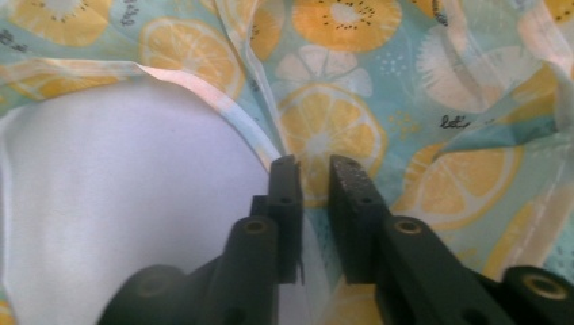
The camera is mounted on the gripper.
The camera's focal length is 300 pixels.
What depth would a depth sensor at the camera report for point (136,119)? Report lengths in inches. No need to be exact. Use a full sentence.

From the look of it, point (136,119) is 5 in from the camera.

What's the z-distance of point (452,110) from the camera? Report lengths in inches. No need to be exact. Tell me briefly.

The distance from the camera to point (452,110) is 4 in.

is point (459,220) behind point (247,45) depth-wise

No.

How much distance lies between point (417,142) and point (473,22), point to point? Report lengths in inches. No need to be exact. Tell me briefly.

Straight-line distance, point (417,142) to point (473,22): 2 in.

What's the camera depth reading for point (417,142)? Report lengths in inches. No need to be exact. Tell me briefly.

The range from the camera to point (417,142) is 4 in.

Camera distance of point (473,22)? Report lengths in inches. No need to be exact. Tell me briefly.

The depth of point (473,22) is 4 in.

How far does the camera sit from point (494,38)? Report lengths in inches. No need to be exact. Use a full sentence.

From where the picture was taken, point (494,38) is about 4 in away.

